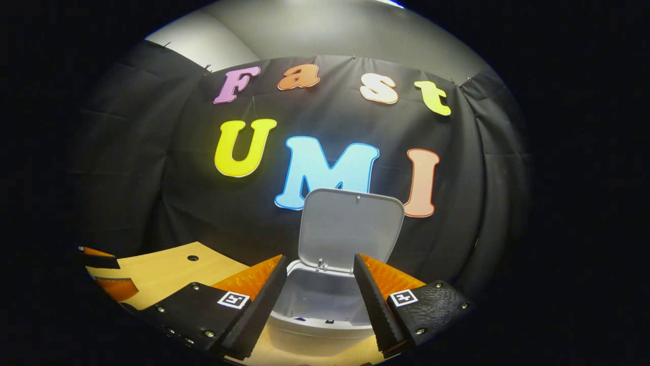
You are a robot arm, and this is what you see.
In terms of distance to the camera, between pixel (441, 270) and pixel (380, 248) the larger belongs to pixel (441, 270).
The segment joining pixel (336, 283) and pixel (372, 102) has a length of 71 cm.
Looking through the camera, pixel (333, 281) is about 29 cm away.
Between pixel (441, 270) and pixel (194, 166), the distance is 135 cm.
